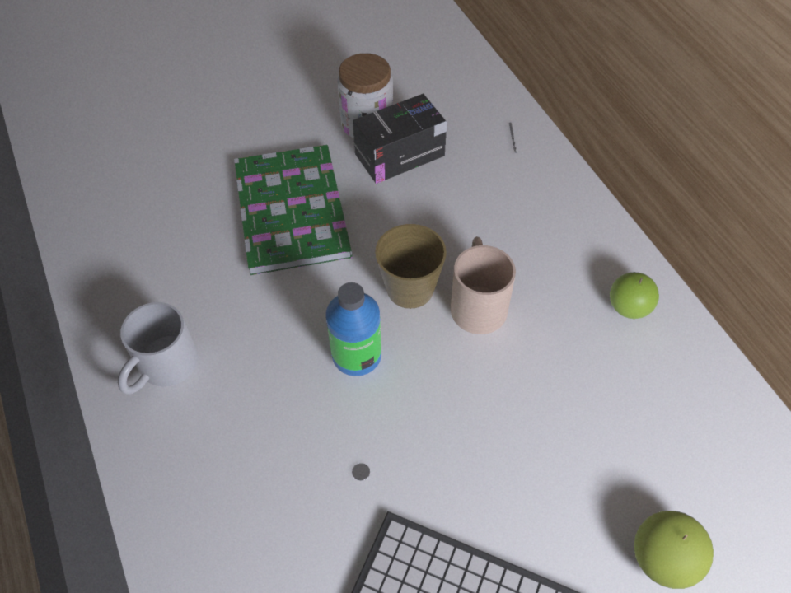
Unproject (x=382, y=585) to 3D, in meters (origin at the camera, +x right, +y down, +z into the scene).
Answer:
(-0.013, 0.305, 0.830)

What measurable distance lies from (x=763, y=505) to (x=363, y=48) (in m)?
0.924

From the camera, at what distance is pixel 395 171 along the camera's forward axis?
45.80 inches

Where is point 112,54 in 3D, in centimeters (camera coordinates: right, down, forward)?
(-47.9, -40.9, 133.2)

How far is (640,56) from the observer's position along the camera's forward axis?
1396 millimetres

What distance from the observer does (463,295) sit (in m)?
0.963

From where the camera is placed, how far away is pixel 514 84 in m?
1.283

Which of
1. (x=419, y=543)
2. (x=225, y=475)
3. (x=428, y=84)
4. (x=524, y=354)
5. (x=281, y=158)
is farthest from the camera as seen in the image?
(x=428, y=84)

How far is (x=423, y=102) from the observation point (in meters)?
1.157

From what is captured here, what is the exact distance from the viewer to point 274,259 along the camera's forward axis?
1068 mm

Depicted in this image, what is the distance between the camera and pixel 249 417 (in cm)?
95.4

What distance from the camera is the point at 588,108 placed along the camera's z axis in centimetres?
161.2

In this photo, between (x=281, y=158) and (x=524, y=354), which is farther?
(x=281, y=158)

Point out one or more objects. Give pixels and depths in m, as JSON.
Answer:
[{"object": "cup", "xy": [410, 261], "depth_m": 1.059}, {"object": "box", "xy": [400, 137], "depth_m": 1.117}]

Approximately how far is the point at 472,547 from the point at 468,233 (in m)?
0.444

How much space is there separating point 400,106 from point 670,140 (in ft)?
1.784

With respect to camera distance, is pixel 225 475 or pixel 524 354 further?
pixel 524 354

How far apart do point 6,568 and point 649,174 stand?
1588 millimetres
